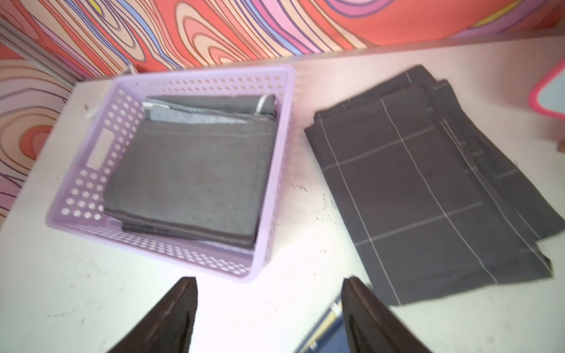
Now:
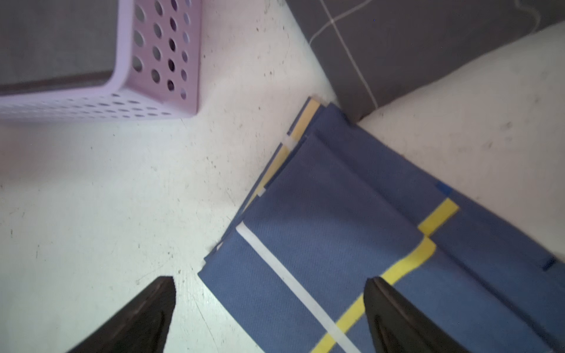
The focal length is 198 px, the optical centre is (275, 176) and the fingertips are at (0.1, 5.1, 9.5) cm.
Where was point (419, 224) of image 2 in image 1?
out of view
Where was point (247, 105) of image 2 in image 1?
[307, 270]
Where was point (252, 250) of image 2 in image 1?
out of view
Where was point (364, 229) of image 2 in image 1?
out of view
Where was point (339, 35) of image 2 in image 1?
[375, 250]
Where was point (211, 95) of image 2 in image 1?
[279, 252]
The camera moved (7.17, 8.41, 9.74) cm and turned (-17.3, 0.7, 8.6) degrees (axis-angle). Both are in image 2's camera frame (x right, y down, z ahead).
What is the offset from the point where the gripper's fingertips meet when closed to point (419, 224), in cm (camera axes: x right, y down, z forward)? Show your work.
In image 1: out of view, so can't triangulate
Depth by eye ≈ 14.0 cm
Right of the camera ≈ 10.2 cm
Down from the camera ≈ 3.2 cm
Offset = (right, down, depth) - fingertips = (10.2, 3.2, 14.0) - (0.1, 5.1, 9.5) = (10.1, -1.9, 4.5) cm
Between the fingers? no
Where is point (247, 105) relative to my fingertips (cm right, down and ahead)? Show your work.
In image 1: (307, 270)
Lens distortion: small, but non-square pixels can throw off triangulation
Depth by eye ≈ 17.8 cm
Right of the camera ≈ -2.4 cm
Down from the camera ≈ -5.9 cm
Offset = (right, down, depth) - fingertips = (-2.4, -5.9, 17.8) - (0.1, 5.1, 9.5) = (-2.5, -11.0, 8.3) cm
Between the fingers? no
